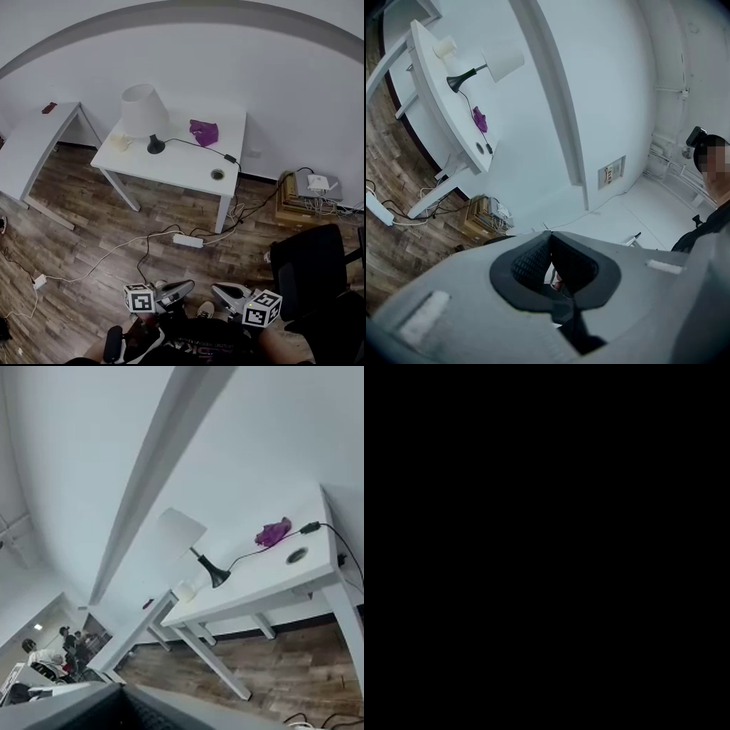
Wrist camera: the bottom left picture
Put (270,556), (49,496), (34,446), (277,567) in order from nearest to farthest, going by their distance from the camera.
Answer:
(277,567) → (270,556) → (34,446) → (49,496)

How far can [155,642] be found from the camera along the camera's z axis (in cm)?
279.9

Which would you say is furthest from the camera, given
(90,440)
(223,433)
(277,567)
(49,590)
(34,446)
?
(49,590)

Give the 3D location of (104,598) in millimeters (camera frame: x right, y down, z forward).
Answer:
(-1315, 851, 2887)

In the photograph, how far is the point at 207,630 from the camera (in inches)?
68.79

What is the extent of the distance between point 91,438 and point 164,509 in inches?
25.92

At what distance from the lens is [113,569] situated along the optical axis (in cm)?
213.6

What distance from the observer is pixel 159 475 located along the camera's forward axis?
1.15 meters

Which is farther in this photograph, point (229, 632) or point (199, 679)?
point (229, 632)

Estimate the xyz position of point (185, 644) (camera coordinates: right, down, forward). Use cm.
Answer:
(9.0, 118.9, 212.8)

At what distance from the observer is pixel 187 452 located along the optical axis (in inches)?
39.00

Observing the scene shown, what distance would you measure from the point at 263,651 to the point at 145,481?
4.645ft

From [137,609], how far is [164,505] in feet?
5.47

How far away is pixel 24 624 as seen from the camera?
2.50 meters

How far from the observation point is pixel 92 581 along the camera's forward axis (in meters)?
2.36

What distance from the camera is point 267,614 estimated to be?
124.8 cm

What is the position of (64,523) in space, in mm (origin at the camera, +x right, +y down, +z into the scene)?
(-1304, -334, 1846)

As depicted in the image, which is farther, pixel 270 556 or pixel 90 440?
pixel 90 440

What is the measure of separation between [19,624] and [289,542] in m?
4.16

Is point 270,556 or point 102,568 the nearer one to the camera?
point 270,556

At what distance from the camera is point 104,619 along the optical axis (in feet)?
11.34

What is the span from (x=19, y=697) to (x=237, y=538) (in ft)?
3.77

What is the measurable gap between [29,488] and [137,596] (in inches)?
77.08
